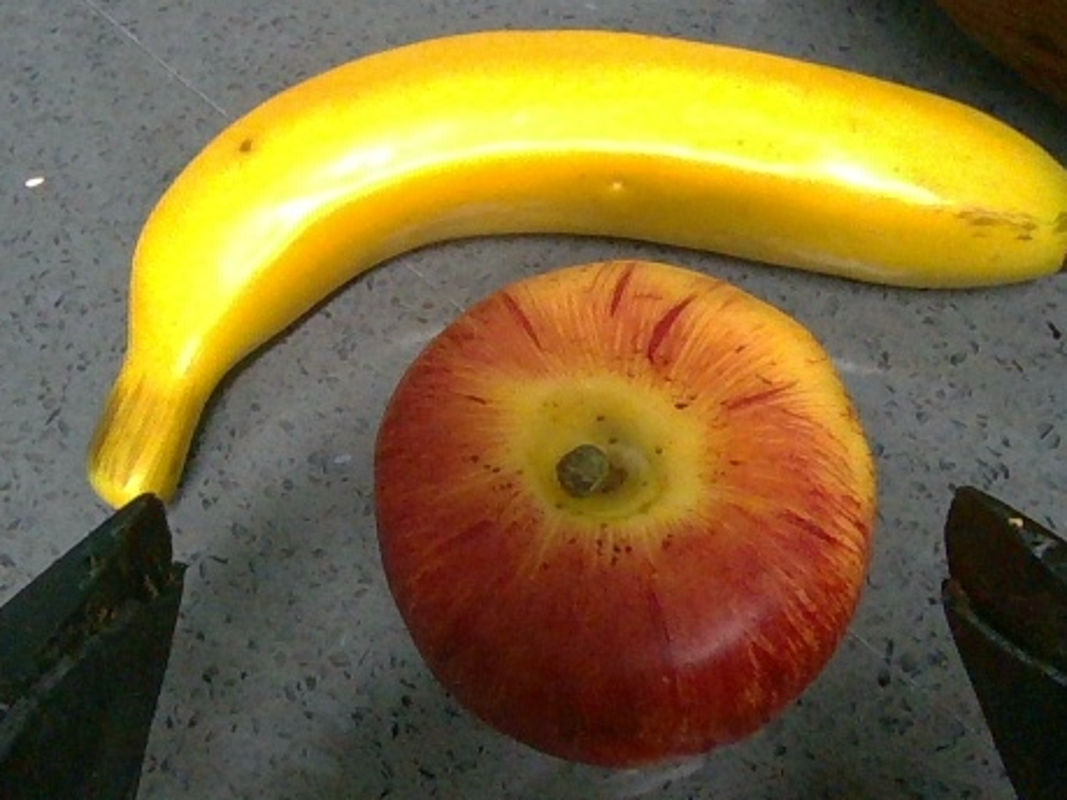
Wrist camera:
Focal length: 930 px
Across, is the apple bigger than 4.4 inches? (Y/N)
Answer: N.
